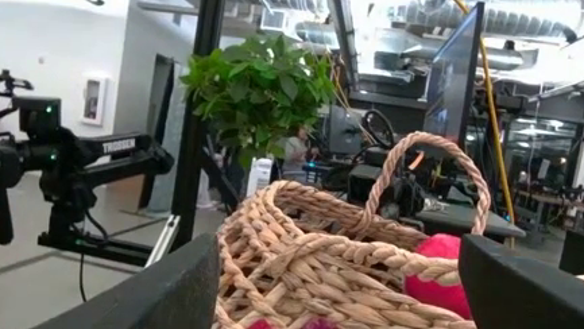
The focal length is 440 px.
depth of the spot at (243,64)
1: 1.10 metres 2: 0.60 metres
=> 2
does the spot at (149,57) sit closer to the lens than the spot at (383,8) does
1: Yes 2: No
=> 2
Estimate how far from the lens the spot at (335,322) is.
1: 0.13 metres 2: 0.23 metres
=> 2
